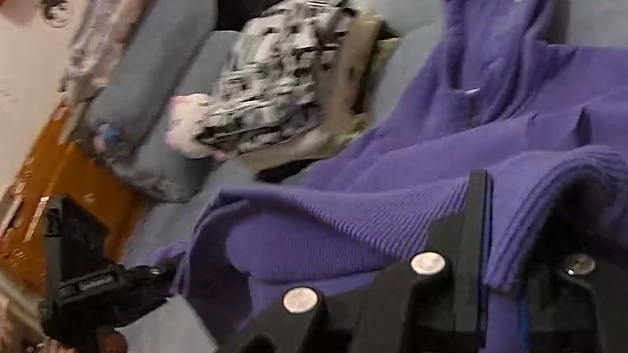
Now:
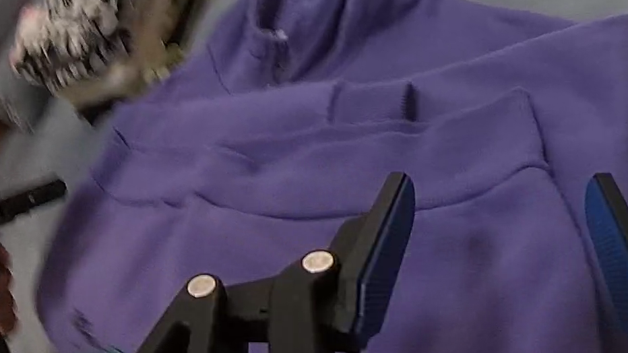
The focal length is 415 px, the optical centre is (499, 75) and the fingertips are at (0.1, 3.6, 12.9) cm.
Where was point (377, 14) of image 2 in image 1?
[547, 66]
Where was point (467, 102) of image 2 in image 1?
[625, 113]
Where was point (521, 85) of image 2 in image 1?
out of view
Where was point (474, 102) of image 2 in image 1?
out of view
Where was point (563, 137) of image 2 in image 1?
out of view
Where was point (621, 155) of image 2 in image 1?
out of view
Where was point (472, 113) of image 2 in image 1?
[627, 120]
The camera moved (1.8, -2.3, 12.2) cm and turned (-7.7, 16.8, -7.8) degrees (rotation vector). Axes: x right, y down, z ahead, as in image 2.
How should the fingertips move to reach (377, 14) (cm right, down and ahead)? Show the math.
In image 1: (547, 66)
Lens distortion: too large to triangulate
Estimated depth ~ 28.1 cm
Right of the camera ~ -8.7 cm
Down from the camera ~ -4.3 cm
Offset = (right, down, depth) - fingertips = (-8.7, -4.3, 28.1) - (0.1, 3.6, 12.9) = (-8.8, -7.9, 15.2) cm
Between the fingers? no
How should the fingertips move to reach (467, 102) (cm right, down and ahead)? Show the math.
In image 1: (625, 113)
Lens distortion: small
With the camera's turn undone = (625, 113) rotated by (7.7, -16.8, 7.8) degrees = (497, 64)
Shift in y = 64 - 102 = -38 px
Pixels from centre = 64 - 75 = -11 px
Depth = (focal length * move down - pixels from centre * move ahead) / shift = (415 * (-2.3) - (-11) * 12.2) / (-38) = (-954.5 - (-134.2)) / (-38) = -820.3 / (-38) = 21.6 cm
Right of the camera = (x - centre x) * depth / focal length = (467 - 499) * 21.6 / 415 = -1.7 cm
Down from the camera = (y - centre y) * depth / focal length = (102 - 75) * 21.6 / 415 = 1.4 cm
Offset = (right, down, depth) - fingertips = (-1.7, 1.4, 21.6) - (0.1, 3.6, 12.9) = (-1.8, -2.2, 8.7) cm
Between the fingers? no
